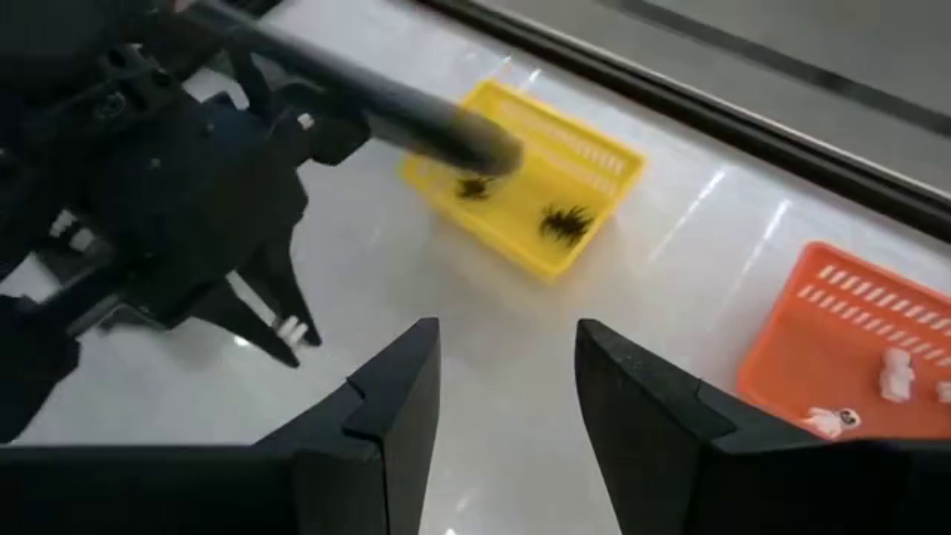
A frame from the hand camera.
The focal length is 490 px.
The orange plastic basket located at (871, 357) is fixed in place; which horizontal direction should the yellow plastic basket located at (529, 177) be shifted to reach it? Right
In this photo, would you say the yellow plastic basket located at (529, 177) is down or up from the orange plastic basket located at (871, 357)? Up
